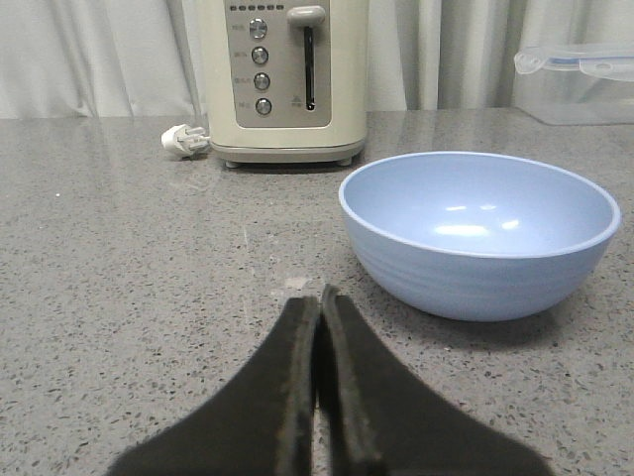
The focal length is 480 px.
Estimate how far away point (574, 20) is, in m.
0.65
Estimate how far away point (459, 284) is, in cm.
20.2
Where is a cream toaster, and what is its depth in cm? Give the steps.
Location: (285, 80)
Edges: (205, 83), (366, 83)
Size in pixels = 366 - 205 = 161 px
Actual size ≈ 13.8 cm
Distance from the camera = focal length × actual size / size in pixels = 480 × 13.8 / 161 = 41.1 cm
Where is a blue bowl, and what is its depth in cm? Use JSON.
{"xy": [480, 231], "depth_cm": 30.1}
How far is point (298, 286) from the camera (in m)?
0.28
